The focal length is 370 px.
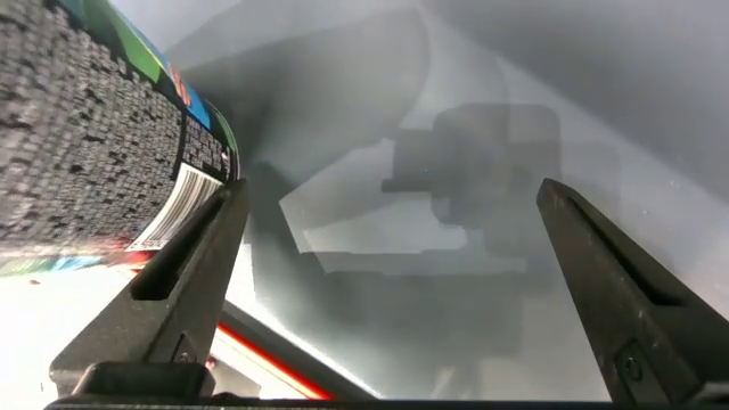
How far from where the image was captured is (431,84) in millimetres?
152

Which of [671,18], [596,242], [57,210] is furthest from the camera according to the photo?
[671,18]

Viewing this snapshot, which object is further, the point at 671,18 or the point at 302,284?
the point at 671,18

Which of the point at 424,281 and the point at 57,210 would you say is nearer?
the point at 57,210

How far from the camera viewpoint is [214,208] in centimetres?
10.6

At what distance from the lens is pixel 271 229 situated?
0.14m

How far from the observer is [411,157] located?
14.7cm

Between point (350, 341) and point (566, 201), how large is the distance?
3.36 inches

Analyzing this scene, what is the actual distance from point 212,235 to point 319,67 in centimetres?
8.8

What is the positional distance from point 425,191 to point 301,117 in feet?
0.19

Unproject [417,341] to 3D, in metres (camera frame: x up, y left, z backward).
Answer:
(-0.049, -0.019, -0.136)

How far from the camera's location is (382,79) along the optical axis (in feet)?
0.49

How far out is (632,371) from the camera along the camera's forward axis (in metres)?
0.08

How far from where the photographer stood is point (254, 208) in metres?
0.14

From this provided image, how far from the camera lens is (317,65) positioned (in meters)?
0.15

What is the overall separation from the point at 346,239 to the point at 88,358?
8.8cm

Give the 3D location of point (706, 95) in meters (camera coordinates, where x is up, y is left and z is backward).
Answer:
(0.048, -0.147, -0.162)

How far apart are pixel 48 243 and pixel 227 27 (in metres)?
0.11

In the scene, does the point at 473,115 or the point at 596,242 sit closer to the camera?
the point at 596,242

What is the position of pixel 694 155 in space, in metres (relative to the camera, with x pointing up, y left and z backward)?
(0.021, -0.138, -0.157)

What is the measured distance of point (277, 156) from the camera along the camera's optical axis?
144 millimetres

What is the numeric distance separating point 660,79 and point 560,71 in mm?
45

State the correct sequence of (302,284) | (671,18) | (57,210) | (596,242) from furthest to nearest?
1. (671,18)
2. (302,284)
3. (596,242)
4. (57,210)
